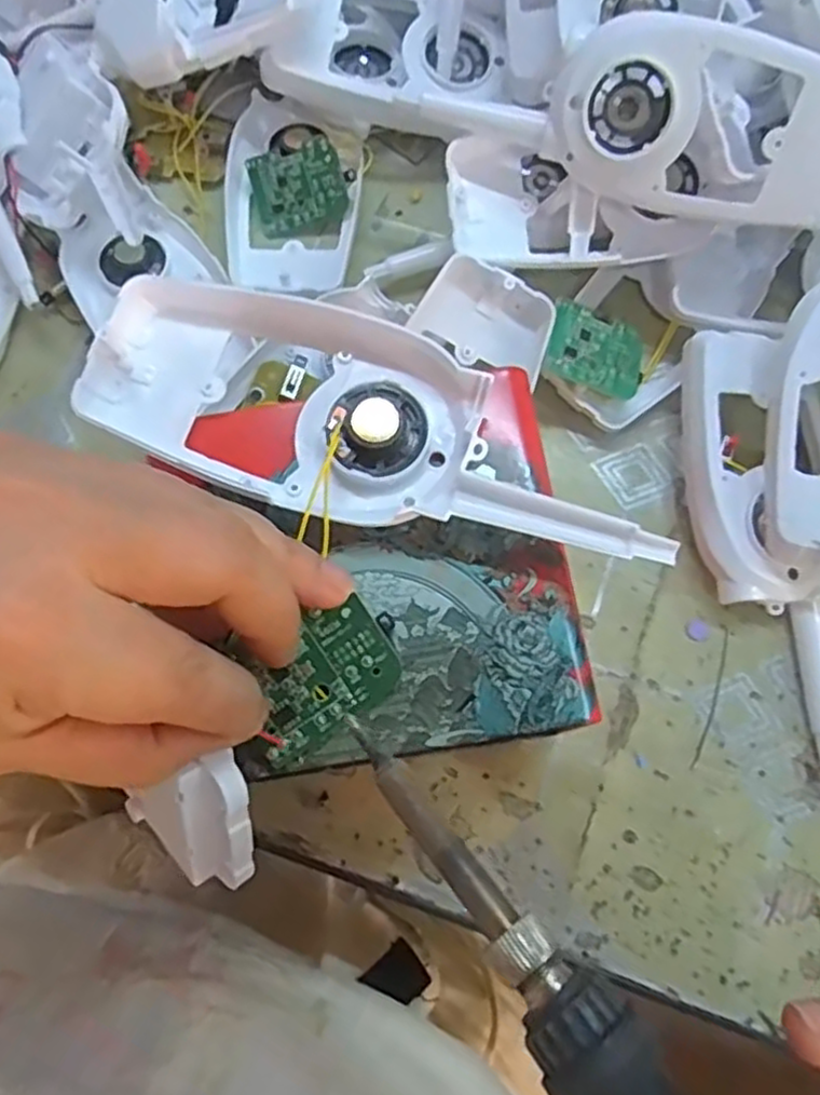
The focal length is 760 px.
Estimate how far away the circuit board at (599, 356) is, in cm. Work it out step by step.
Opposite edges: (548, 341), (642, 374)
Actual size ≈ 4.0 cm
Size in the image = √((642 − 548)² + (374 − 341)²) = 100 px
Distance = focal length × actual size / size in the image = 760 × 4.0 / 100 = 30.4 cm
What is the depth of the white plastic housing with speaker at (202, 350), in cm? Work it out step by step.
Opposite edges: (87, 353), (678, 550)
Actual size ≈ 17.8 cm
Size in the image = √((678 − 87)² + (550 − 353)²) = 623 px
Distance = focal length × actual size / size in the image = 760 × 17.8 / 623 = 21.7 cm
